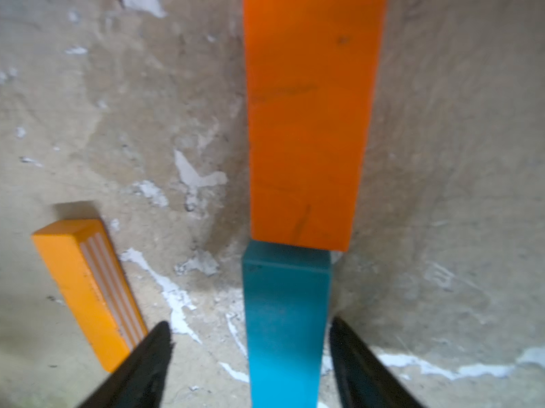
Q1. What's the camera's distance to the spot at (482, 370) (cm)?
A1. 9.4

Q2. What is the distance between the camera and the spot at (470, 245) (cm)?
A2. 7.7

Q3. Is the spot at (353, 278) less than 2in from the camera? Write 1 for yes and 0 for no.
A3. 0

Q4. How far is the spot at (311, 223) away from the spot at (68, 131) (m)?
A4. 0.101

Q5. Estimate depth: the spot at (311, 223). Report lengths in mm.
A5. 66

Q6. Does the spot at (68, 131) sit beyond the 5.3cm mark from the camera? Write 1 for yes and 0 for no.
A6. 1

